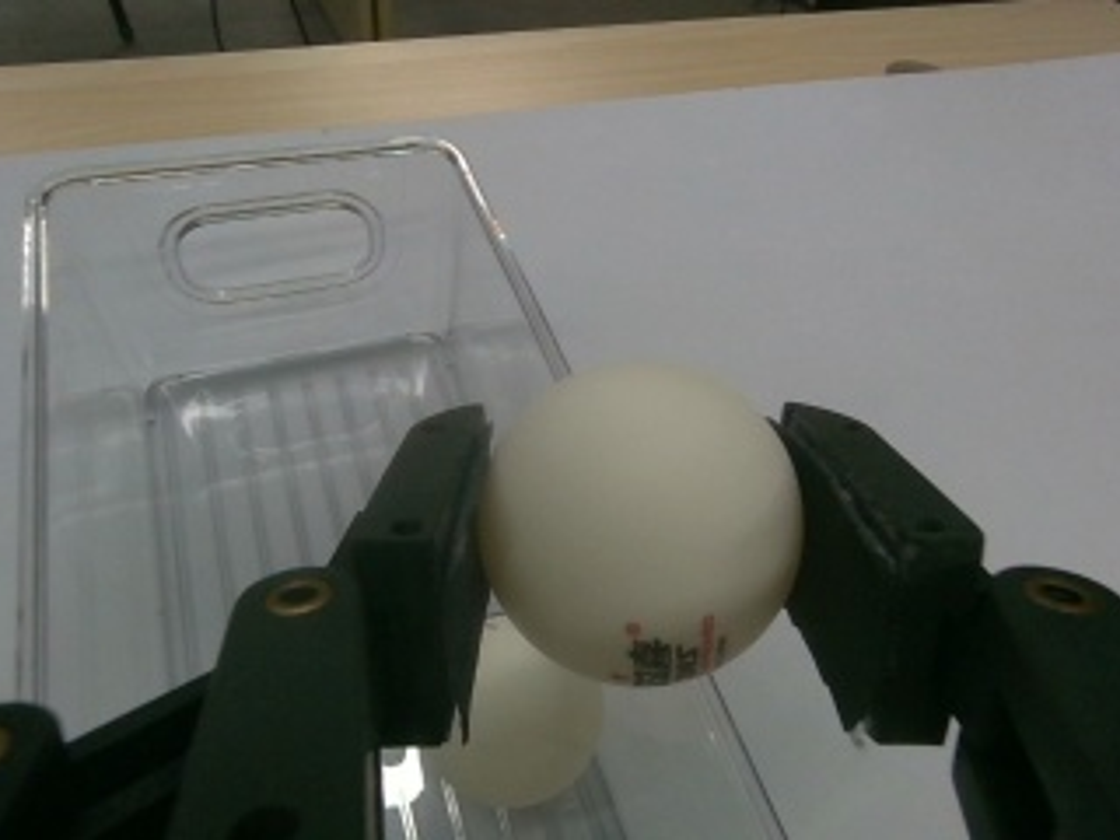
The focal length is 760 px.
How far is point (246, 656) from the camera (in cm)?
6.2
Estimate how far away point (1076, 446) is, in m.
0.268
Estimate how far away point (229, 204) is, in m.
0.193
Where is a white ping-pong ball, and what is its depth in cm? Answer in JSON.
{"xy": [638, 509], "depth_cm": 6.6}
